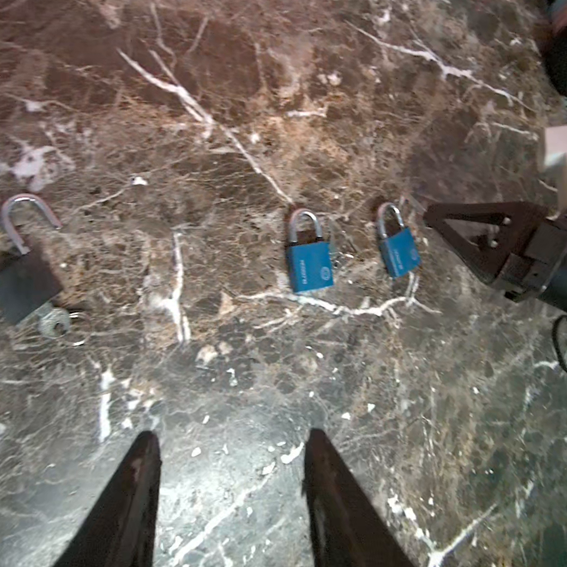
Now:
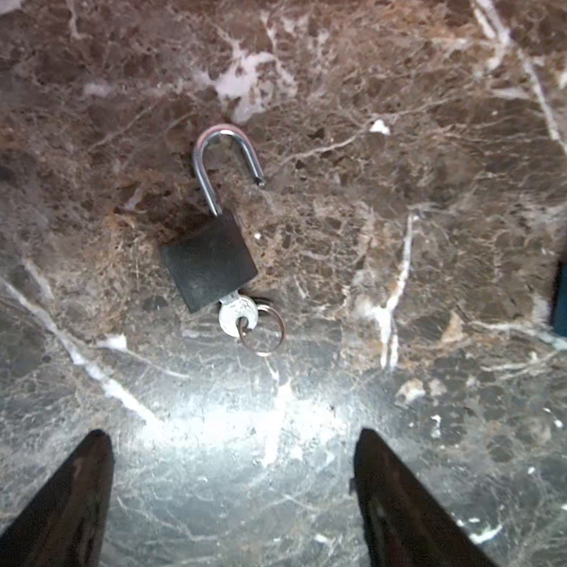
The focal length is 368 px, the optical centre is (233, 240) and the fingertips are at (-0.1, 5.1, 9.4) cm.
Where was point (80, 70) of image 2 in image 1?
out of view
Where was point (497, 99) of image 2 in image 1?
[215, 154]
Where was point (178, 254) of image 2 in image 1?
out of view
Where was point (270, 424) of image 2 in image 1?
[100, 405]
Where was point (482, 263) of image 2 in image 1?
[234, 256]
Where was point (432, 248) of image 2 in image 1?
[196, 252]
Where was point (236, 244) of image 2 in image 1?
[42, 272]
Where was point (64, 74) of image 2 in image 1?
out of view
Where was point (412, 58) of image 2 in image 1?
[152, 138]
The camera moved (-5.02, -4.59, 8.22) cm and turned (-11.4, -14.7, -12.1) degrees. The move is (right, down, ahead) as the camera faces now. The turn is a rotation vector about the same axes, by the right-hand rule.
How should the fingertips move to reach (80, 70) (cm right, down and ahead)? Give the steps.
In image 1: out of view, so can't triangulate
Depth ≈ 13.6 cm
Right of the camera ≈ -5.6 cm
Down from the camera ≈ -5.9 cm
From the fingertips = (right, down, depth) - fingertips = (-5.6, -5.9, 13.6) - (-0.1, 5.1, 9.4) = (-5.5, -11.0, 4.2) cm
Is that point where the fingertips would close? no
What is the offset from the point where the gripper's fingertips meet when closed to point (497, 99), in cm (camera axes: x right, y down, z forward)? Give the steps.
In image 1: (215, 154)
Lens distortion: small
Corrected for the turn = (215, 154) rotated by (11.4, 14.7, 12.1) degrees = (341, 77)
Disparity in x = 341 - 497 = -156 px
Pixels from centre = 341 - 233 = 108 px
Depth = (focal length · move right - pixels from centre · move ahead) / disparity = (368 · (-5.02) - 108 · 8.22) / (-156) = (-1847.36 - 887.76) / (-156) = -2735.12 / (-156) = 17.5 cm
Right of the camera ≈ 12.6 cm
Down from the camera ≈ -6.3 cm
From the fingertips = (right, down, depth) - fingertips = (12.6, -6.3, 17.5) - (-0.1, 5.1, 9.4) = (12.7, -11.4, 8.1) cm
Is that point where the fingertips would close? no
